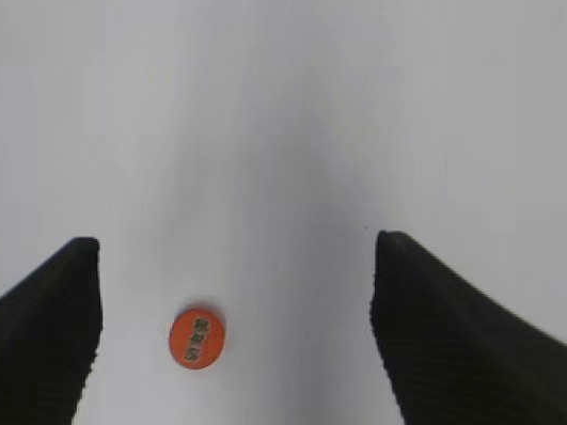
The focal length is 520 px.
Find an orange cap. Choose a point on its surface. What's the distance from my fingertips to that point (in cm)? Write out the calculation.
Where the fingertips would meet: pixel (239, 276), depth: about 12.1 cm
Orange cap: pixel (198, 334), depth: about 25.9 cm
Forward = object depth - fingertip depth = 25.9 - 12.1 = 13.8 cm
Right of the fingertips: about -2.2 cm
Down from the fingertips: about 5.8 cm
Total distance = sqrt(forward^2 + right^2 + down^2) = sqrt(13.8^2 + (-2.2)^2 + 5.8^2) = 15.1 cm
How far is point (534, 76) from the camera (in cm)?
29.7
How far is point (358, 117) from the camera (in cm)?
28.8
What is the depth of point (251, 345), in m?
0.263
